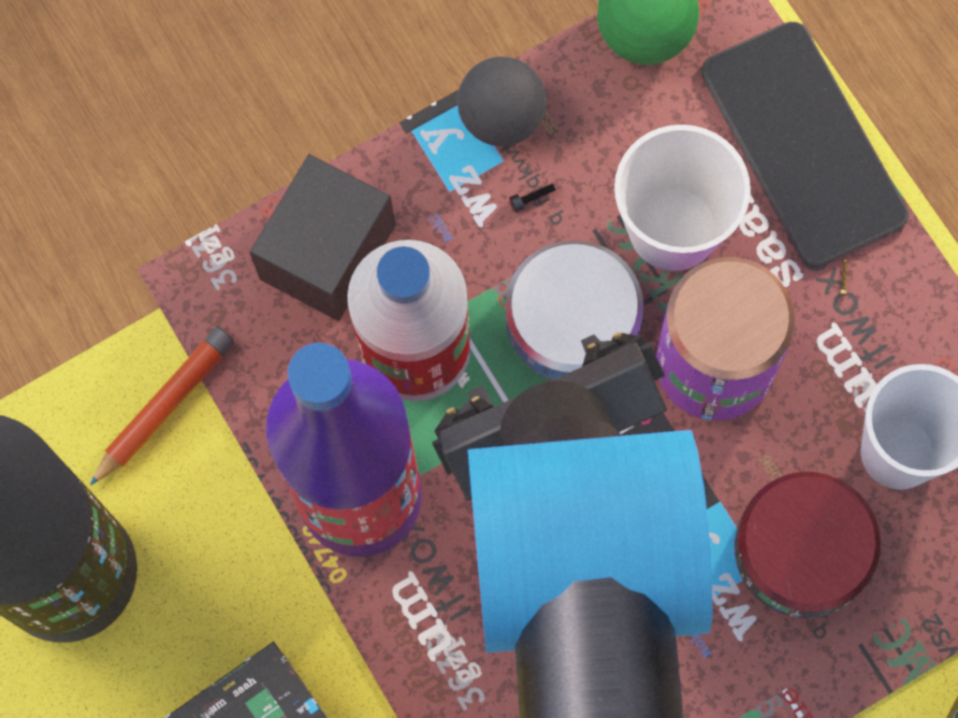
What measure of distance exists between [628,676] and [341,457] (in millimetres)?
255

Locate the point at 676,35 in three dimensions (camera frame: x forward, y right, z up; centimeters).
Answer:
(138.5, 12.4, 20.4)

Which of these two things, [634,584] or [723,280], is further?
[723,280]

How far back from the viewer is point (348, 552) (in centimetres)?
133.7

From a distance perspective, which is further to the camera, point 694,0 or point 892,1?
point 892,1

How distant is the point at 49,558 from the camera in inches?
45.11

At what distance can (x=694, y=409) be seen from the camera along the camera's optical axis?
4.437 feet

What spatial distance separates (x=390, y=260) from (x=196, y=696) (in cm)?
27.5

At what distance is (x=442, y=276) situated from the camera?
126.0cm

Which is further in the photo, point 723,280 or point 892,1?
point 892,1

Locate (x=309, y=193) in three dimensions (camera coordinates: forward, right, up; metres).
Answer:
(1.351, -0.104, 0.102)

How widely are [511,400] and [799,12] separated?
1.319 meters

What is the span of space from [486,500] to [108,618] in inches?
17.20

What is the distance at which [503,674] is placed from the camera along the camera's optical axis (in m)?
1.332

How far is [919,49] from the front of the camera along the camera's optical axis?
2.370 meters

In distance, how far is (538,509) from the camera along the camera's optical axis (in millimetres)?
964

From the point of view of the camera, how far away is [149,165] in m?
2.349
